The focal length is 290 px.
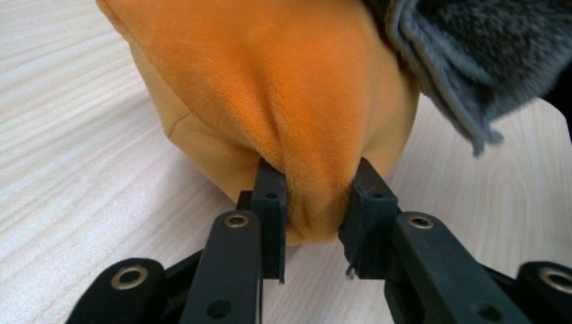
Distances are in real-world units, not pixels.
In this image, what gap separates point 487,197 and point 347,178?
0.569ft

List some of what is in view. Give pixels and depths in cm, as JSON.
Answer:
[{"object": "orange cloth", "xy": [283, 88], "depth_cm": 8.1}]

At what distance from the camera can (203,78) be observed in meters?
0.082

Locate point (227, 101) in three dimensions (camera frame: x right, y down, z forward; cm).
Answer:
(-1.6, -1.7, 8.1)

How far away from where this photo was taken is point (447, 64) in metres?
0.088

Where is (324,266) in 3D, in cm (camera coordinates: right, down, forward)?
(1.9, 5.1, 14.4)

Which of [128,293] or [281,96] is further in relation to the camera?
[281,96]

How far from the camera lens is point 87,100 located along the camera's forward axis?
0.173 metres

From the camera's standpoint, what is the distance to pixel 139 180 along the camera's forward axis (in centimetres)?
14.9

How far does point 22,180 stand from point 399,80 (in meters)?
0.168

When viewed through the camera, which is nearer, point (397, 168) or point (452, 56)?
point (452, 56)

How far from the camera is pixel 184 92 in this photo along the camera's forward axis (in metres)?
0.084

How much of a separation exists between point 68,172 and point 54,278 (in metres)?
0.052

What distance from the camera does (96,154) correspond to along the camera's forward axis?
15.2cm

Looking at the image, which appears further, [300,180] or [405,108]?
[405,108]

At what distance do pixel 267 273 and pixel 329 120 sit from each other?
0.045 metres

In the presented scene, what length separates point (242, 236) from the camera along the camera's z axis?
64mm

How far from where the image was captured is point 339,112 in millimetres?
82
